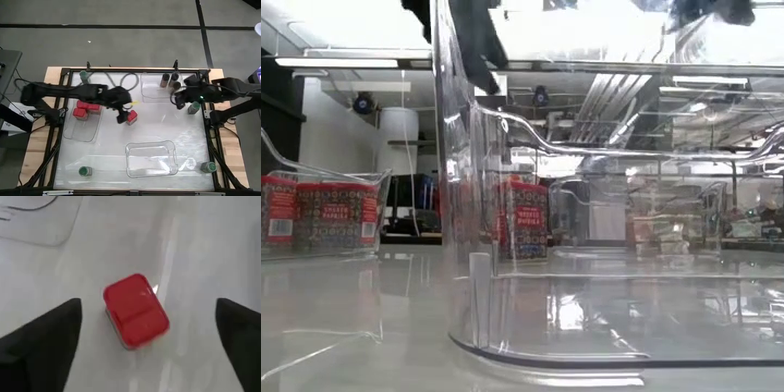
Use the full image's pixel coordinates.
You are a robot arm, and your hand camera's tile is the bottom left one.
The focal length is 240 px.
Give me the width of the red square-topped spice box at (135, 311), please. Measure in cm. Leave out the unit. 5.0
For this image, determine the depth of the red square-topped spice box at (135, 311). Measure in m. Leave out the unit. 0.228
